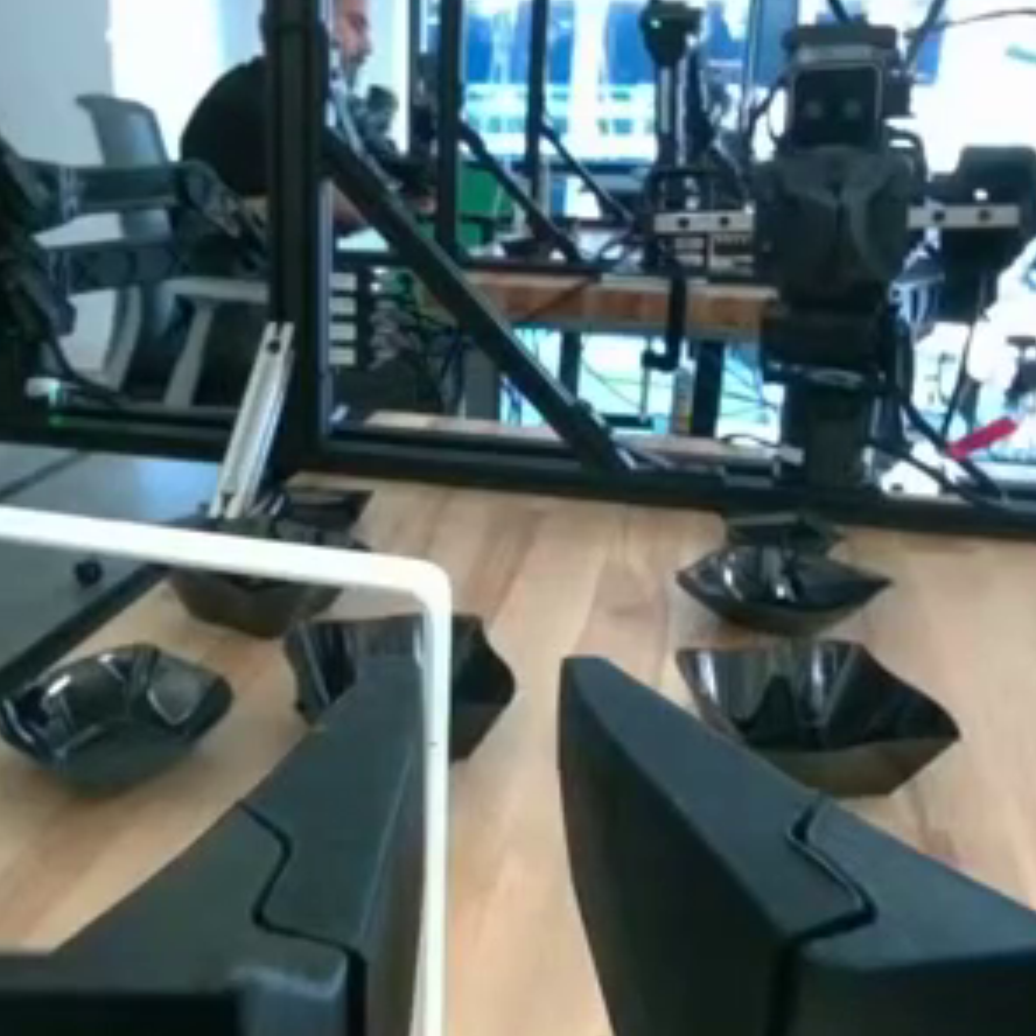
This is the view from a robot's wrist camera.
the wavy-edged black plate at (x=113, y=719) width estimate: 0.080 m
